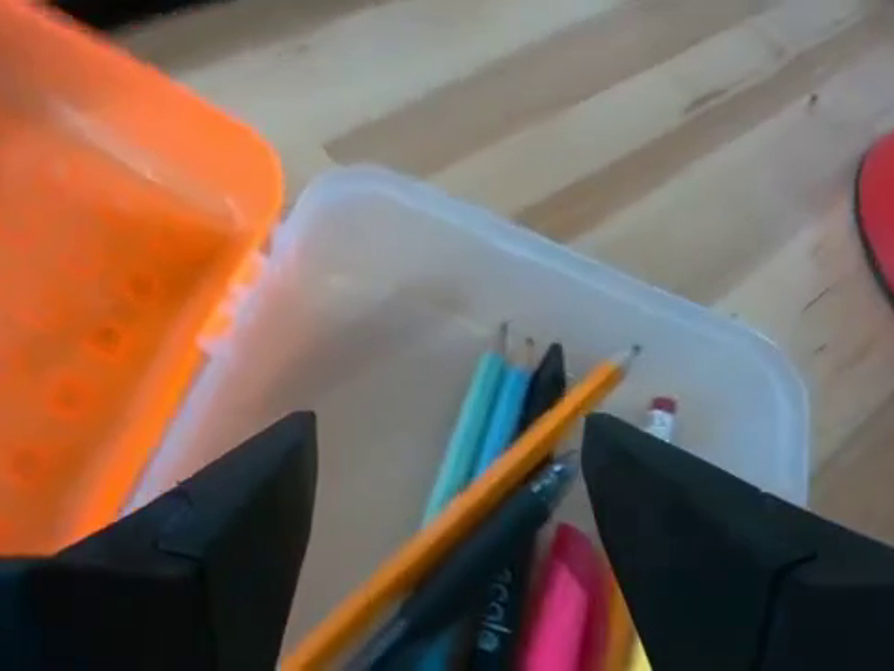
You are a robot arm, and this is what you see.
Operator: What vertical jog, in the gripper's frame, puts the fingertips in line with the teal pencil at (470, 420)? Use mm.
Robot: down 21mm
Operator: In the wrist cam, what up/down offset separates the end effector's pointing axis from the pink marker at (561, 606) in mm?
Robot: down 53mm
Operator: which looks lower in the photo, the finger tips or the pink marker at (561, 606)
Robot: the pink marker at (561, 606)
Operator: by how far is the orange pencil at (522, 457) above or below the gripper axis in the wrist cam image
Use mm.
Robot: down 24mm
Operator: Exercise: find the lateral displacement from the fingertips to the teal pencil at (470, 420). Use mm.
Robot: right 7mm
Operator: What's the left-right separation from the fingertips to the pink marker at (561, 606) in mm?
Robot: right 27mm
